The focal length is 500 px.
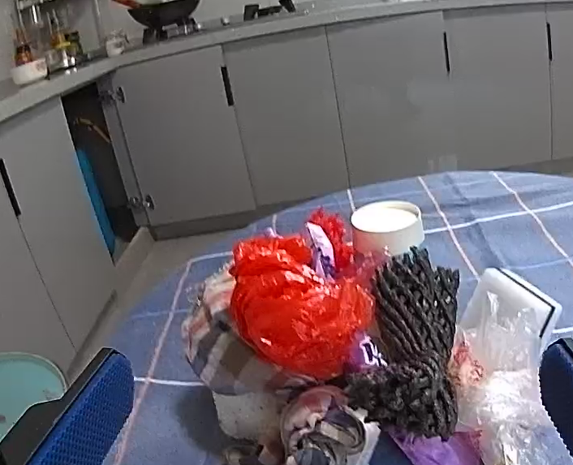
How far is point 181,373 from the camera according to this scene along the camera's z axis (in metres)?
0.363

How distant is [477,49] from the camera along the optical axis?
1669mm

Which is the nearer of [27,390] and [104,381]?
[104,381]

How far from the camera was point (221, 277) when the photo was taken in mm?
317

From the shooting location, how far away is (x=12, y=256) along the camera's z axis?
1085 mm

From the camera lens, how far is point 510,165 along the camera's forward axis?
186.9 centimetres

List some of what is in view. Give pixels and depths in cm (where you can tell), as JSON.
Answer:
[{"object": "black net", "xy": [415, 349]}, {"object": "clear bag", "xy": [513, 438]}, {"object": "red plastic bag", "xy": [294, 304], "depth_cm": 23.5}, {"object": "white cup", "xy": [387, 227], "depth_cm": 34.7}]

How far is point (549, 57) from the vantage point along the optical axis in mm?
1661

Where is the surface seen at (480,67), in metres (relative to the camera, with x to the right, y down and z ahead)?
(0.716, -0.613, 1.700)

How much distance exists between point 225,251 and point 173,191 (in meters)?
1.508

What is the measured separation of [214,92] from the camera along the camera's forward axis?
5.882ft

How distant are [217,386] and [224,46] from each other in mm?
1641

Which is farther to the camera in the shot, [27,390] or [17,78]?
[17,78]

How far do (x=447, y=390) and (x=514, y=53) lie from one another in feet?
5.909

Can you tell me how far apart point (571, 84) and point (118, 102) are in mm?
1787

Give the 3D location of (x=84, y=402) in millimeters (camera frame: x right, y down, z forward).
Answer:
(-40, 33, 89)

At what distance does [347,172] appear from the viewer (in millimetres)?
1916

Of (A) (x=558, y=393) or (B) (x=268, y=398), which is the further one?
(B) (x=268, y=398)
